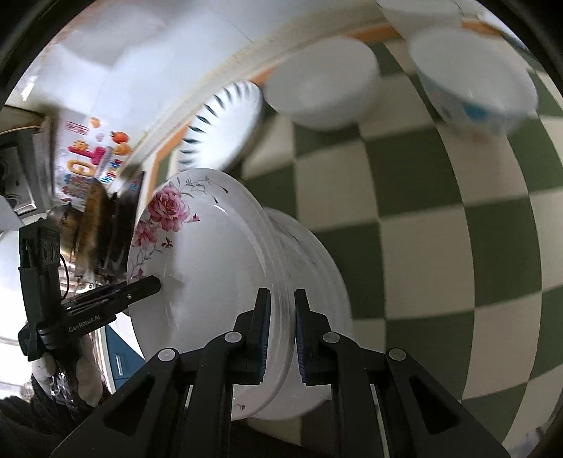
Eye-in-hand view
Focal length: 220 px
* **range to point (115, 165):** 55.4 cm.
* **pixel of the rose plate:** (211, 267)
